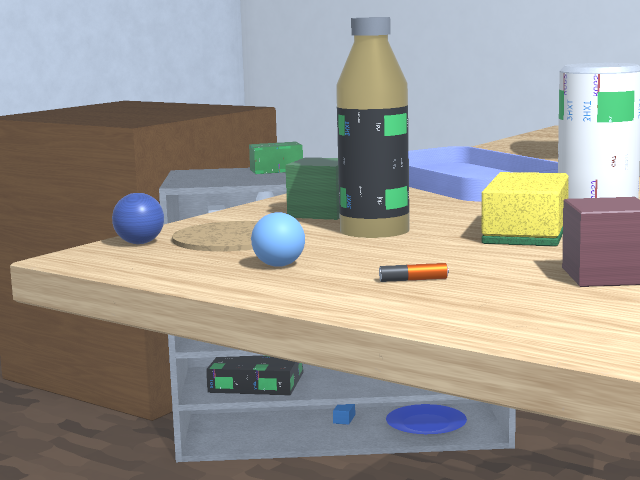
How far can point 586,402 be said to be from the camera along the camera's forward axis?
1.800 feet

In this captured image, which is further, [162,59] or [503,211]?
[162,59]

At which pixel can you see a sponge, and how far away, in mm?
(524, 209), 807 mm

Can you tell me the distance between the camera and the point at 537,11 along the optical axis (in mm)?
3483

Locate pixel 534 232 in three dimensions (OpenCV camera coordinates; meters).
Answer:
(0.157, -0.005, 0.808)

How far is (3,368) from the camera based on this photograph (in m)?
3.330

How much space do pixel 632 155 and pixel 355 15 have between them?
3.195 m

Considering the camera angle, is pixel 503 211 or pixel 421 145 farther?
pixel 421 145

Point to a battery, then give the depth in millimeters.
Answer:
[413, 272], 717 millimeters

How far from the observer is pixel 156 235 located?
2.792 feet

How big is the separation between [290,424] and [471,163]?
1802mm

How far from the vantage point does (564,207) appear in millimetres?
728

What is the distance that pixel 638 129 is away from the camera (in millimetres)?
896

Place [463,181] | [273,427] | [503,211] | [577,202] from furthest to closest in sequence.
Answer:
[273,427] > [463,181] > [503,211] > [577,202]

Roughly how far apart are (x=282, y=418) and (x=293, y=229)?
222.3 centimetres

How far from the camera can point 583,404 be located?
550mm

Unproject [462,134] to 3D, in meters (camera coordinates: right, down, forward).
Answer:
(0.486, -0.360, 3.766)

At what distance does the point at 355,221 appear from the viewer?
0.856 metres

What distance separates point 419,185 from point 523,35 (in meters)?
2.608
